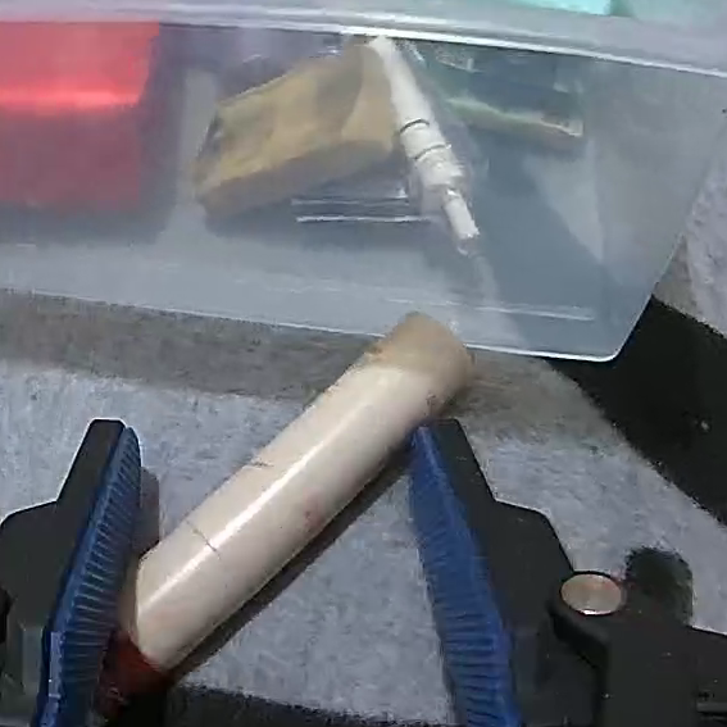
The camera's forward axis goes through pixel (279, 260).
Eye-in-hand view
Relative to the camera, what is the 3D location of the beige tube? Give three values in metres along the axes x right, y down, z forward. (-0.003, 0.041, 0.108)
